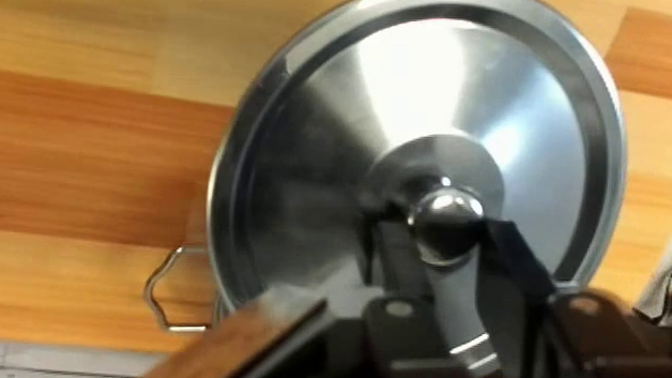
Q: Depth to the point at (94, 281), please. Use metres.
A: I'd say 0.287 m.
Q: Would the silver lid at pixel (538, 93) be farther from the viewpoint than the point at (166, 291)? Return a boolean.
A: false
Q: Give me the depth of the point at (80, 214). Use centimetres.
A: Roughly 27.2 cm.
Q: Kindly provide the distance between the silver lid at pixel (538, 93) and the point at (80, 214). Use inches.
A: ~6.5 in
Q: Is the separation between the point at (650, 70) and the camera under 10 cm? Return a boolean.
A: false
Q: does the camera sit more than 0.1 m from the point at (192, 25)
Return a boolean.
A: true
